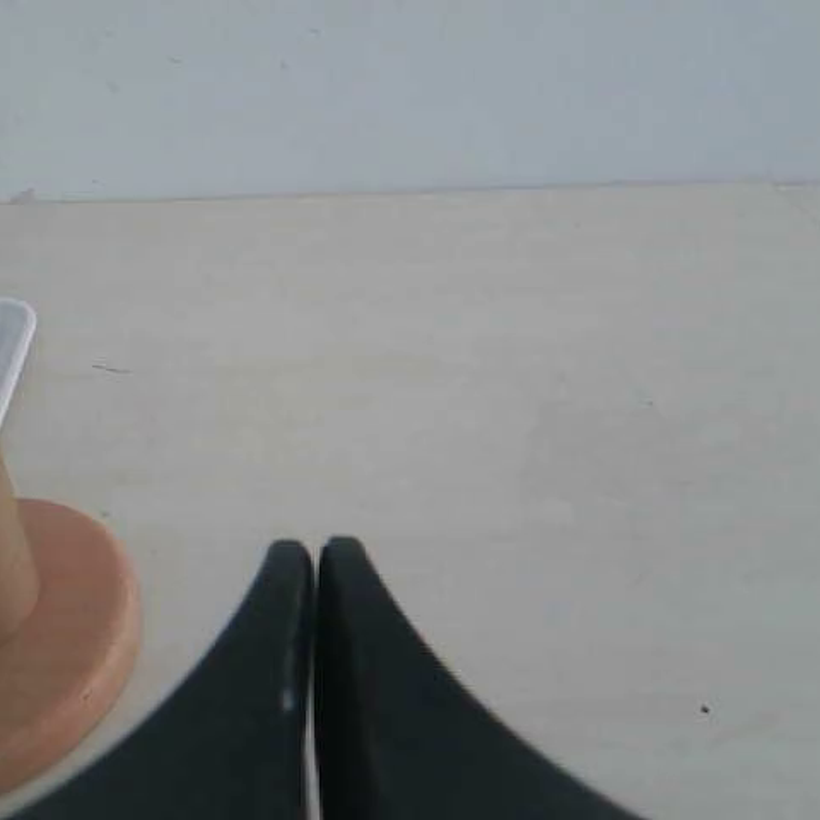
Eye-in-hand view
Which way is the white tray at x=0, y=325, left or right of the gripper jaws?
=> From what I can see, left.
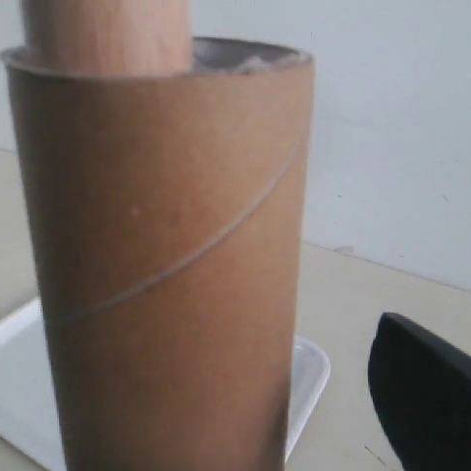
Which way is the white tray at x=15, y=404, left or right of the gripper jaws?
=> From what I can see, left.
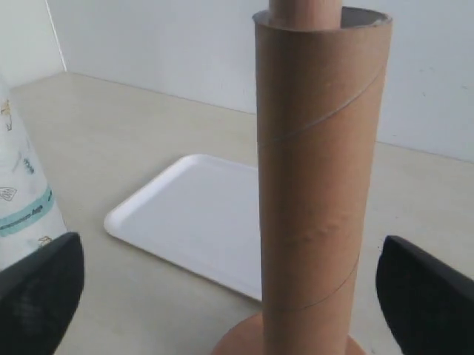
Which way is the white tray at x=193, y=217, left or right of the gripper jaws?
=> From what I can see, left.
